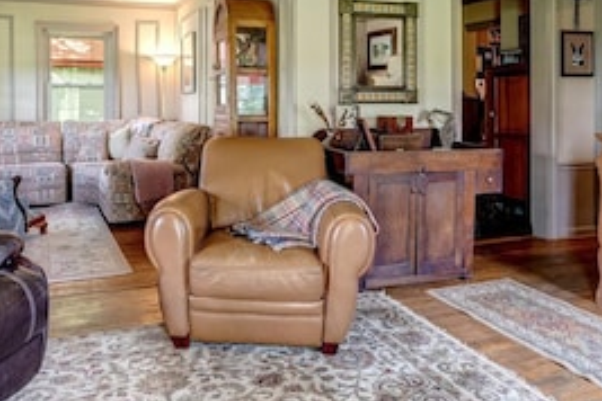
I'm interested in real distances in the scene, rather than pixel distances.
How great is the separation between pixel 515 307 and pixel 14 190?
3569mm

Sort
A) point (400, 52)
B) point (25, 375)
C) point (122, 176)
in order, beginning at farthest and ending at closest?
point (122, 176)
point (400, 52)
point (25, 375)

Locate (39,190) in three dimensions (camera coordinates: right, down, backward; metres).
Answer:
(-2.91, -0.14, -5.66)

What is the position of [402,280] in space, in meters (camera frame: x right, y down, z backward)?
(0.60, 0.45, -3.55)

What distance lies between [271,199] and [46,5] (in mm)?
5093

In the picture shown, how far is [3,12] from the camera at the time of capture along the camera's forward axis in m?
6.02

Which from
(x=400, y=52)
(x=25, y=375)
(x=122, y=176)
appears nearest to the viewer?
(x=25, y=375)

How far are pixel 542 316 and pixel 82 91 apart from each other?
5871mm

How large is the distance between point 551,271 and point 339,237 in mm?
2139

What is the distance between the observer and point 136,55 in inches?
267

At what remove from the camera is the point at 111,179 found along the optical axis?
505 cm

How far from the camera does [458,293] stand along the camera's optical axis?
344cm

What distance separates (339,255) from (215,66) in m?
2.65

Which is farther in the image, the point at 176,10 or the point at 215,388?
the point at 176,10

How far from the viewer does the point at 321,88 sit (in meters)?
3.76

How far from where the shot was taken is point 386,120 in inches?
145

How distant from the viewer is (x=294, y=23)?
3.57 metres

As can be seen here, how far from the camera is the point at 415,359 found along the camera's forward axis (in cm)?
261

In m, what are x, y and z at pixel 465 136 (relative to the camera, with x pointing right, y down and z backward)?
(1.83, -0.80, -6.23)

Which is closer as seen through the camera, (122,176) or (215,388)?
(215,388)

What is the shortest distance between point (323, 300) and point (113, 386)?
0.95 m

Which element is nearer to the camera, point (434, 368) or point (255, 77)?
point (434, 368)

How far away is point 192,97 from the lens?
19.7ft
